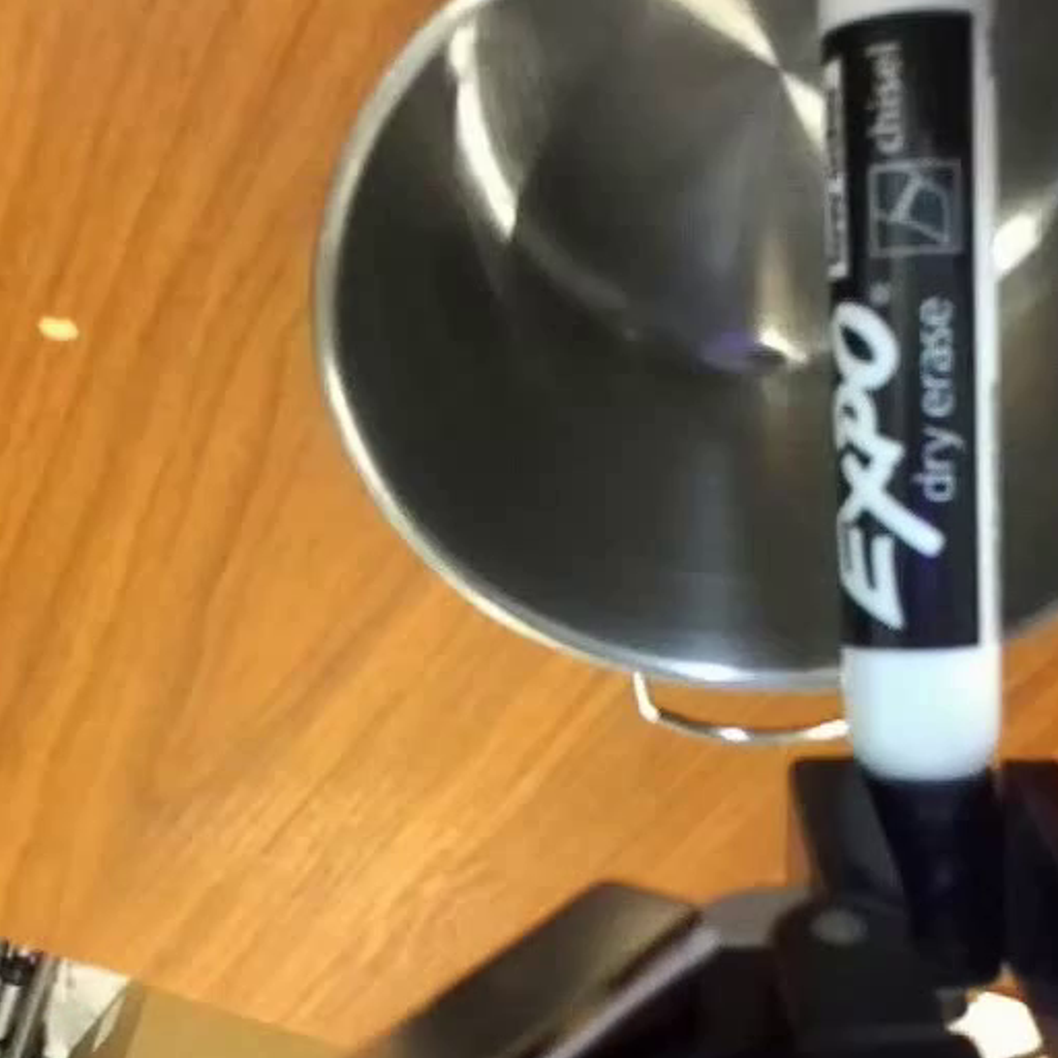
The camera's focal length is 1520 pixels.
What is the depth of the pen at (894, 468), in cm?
14.5
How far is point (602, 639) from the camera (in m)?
0.189
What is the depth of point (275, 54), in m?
0.203
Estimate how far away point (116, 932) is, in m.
0.370
